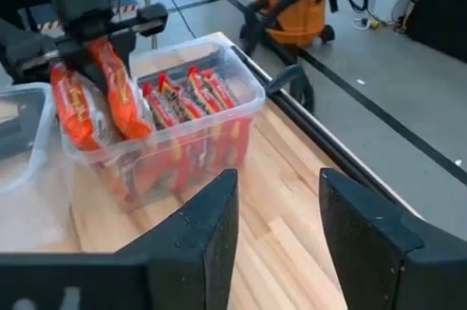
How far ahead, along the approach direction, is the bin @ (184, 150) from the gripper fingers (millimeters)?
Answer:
Approximately 325 mm
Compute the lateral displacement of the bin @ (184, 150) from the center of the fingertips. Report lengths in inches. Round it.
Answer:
Left by 4 in
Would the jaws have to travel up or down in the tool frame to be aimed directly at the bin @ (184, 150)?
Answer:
Down
